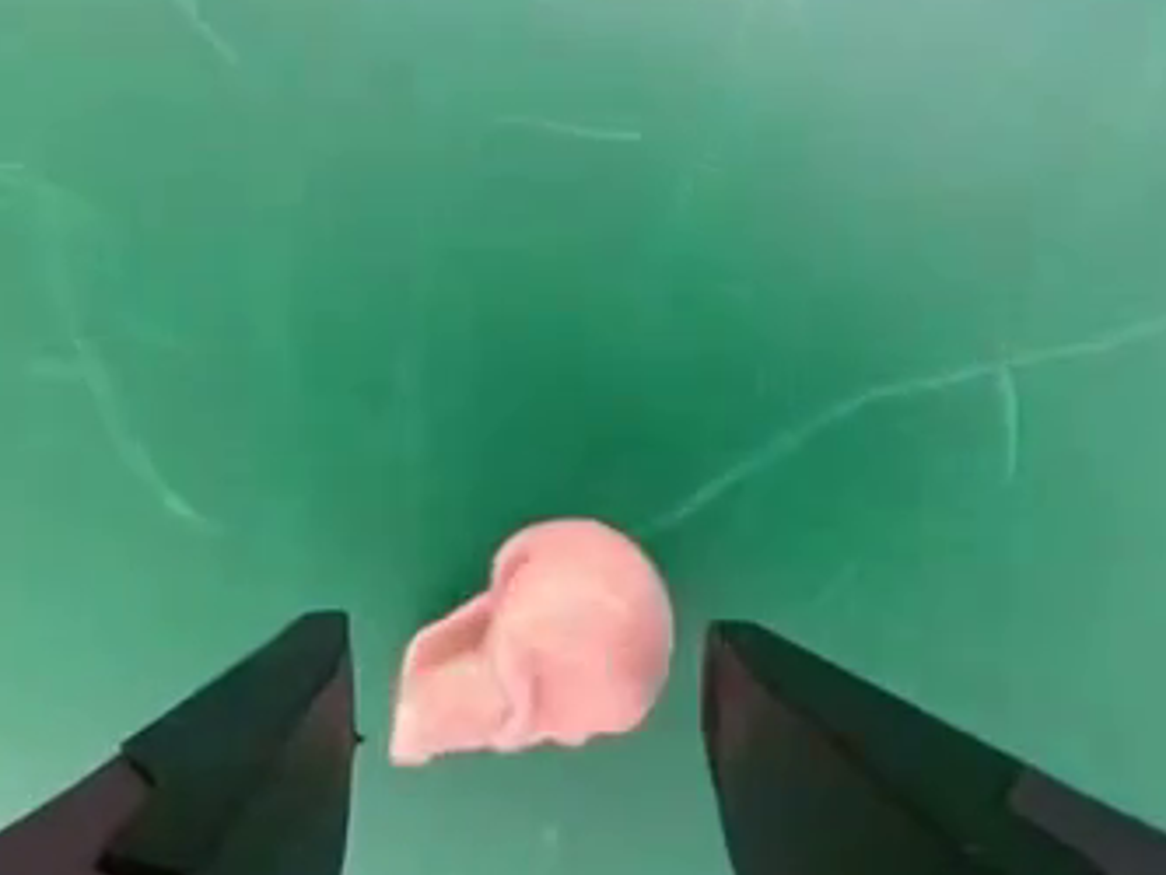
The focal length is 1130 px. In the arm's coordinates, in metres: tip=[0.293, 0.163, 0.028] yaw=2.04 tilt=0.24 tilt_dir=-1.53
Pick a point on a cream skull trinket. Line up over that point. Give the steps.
Cream skull trinket: at (530, 649)
Where the gripper would land: (547, 643)
Gap right in the image ≈ -0.002 m
Gap up in the image ≈ 0.000 m
Image right, in the arm's axes = (cos(yaw), sin(yaw)) = (cos(2.04), sin(2.04)) = (-0.452, 0.892)
Image up, in the arm's axes = (-sin(yaw), cos(yaw)) = (-0.892, -0.452)
Move = gap right * image right + gap up * image up = -0.002 * (-0.452, 0.892) + 0.000 * (-0.892, -0.452) = (0.001, -0.002) m
Goal = tip + move = (0.293, 0.163) + (0.001, -0.002) = (0.294, 0.161) m
Length of the move = sqrt(0.001^2 + (-0.002)^2) = 0.002 m
Lined up already (within 0.02 m)? 0.002 < 0.02, so yes
